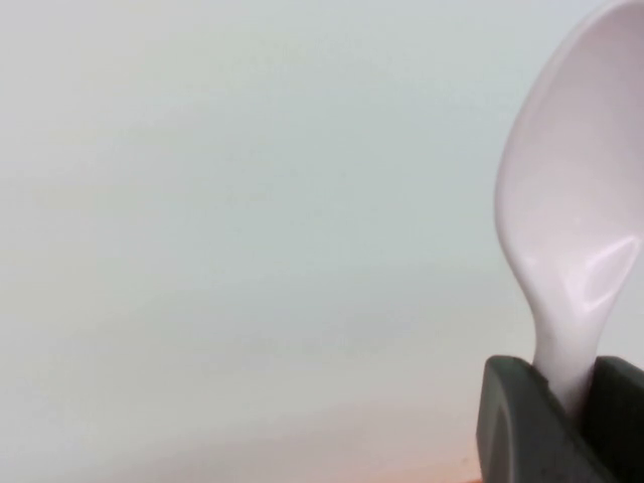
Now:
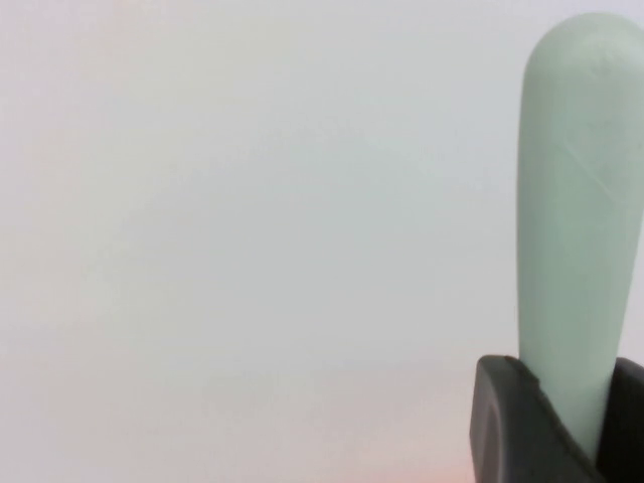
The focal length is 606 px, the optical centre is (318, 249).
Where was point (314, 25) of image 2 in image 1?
out of view
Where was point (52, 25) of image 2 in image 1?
out of view
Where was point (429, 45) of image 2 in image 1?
out of view
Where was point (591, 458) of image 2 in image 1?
on the gripper
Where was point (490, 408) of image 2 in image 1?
on the gripper
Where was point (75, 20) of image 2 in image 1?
out of view
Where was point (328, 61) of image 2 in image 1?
out of view
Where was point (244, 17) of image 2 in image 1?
out of view
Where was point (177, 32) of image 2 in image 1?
out of view
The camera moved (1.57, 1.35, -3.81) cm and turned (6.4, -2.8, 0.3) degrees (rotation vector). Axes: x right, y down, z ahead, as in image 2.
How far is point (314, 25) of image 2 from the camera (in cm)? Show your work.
Match in image 1: out of view, so can't triangulate
Depth ≈ 27.1 cm
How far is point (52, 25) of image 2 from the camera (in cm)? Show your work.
Match in image 1: out of view, so can't triangulate
Depth ≈ 25.6 cm
